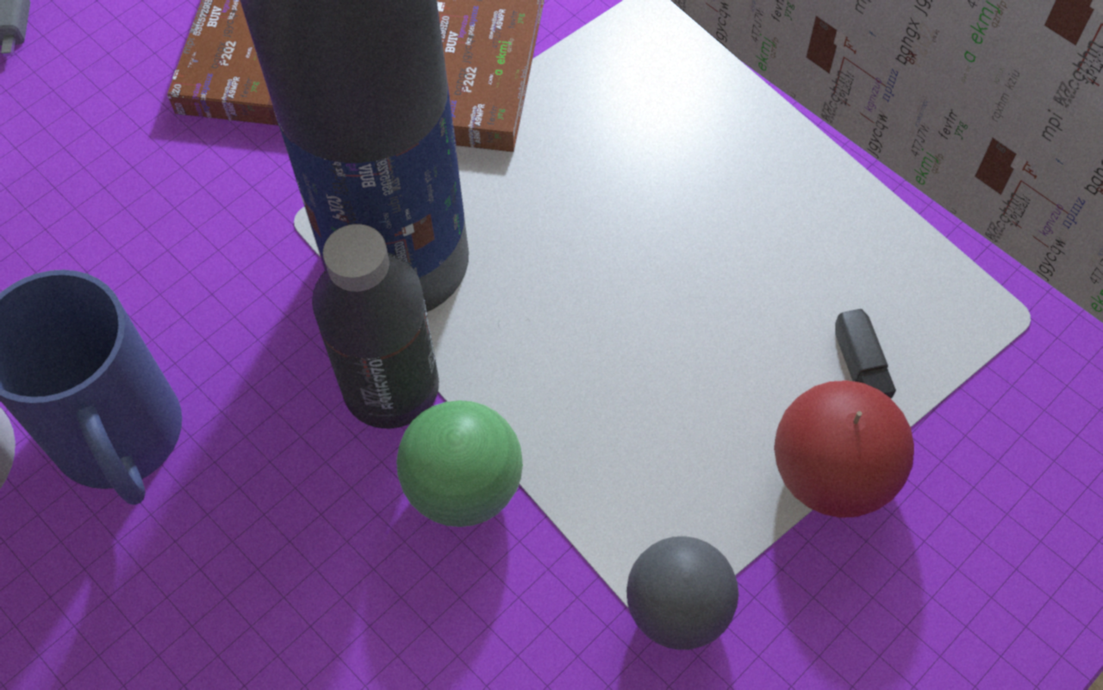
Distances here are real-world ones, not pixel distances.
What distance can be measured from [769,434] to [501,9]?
0.338 meters

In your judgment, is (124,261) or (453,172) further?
(124,261)

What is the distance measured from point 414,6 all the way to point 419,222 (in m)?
0.146

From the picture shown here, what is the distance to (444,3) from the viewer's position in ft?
2.842

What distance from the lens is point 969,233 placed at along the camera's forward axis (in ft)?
2.625

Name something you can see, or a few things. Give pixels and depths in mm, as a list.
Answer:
- bottle (375, 329): 649 mm
- ball (459, 463): 661 mm

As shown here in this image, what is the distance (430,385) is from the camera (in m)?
0.729

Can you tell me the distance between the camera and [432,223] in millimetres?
707

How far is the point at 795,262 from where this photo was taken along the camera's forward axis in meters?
0.790

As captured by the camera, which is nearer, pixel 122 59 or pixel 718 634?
pixel 718 634

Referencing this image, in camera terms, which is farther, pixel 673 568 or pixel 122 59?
pixel 122 59

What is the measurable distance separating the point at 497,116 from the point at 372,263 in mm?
228

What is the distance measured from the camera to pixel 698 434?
2.417 ft

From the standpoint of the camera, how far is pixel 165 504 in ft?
2.371

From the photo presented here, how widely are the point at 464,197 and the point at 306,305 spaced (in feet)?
0.393

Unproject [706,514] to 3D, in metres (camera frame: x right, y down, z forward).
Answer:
(0.084, 0.092, 0.714)

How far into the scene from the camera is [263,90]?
83.3cm

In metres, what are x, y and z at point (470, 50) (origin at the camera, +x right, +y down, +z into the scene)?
(-0.052, -0.190, 0.847)
